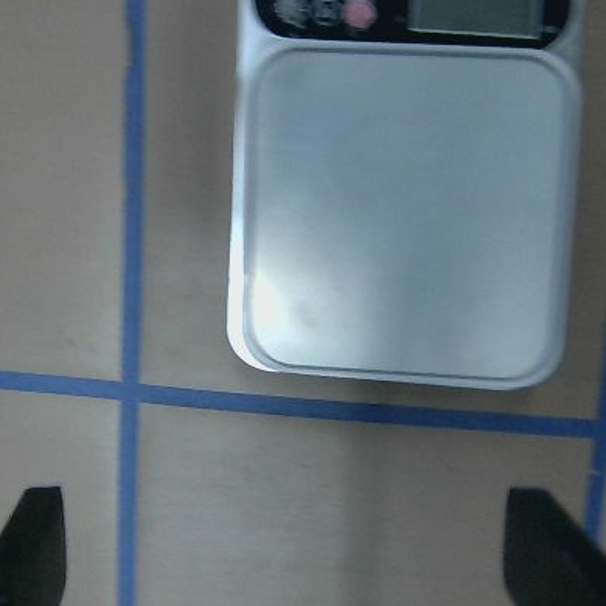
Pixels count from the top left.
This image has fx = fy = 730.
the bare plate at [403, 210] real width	153 mm
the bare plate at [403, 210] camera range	334 mm
